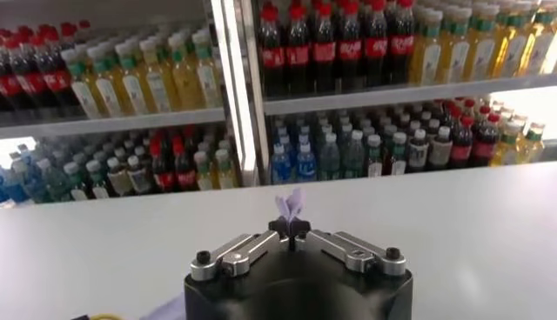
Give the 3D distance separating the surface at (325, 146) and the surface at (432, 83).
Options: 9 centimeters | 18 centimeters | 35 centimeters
35 centimeters
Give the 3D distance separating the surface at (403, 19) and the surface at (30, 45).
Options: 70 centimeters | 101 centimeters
101 centimeters
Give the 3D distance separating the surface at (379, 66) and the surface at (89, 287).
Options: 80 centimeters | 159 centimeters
80 centimeters
